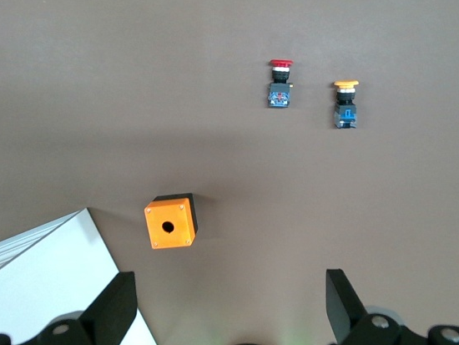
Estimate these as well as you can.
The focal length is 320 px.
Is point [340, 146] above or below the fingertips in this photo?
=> above
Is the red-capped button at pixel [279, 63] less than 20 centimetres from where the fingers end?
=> no
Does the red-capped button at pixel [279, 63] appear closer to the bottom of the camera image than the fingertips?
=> no
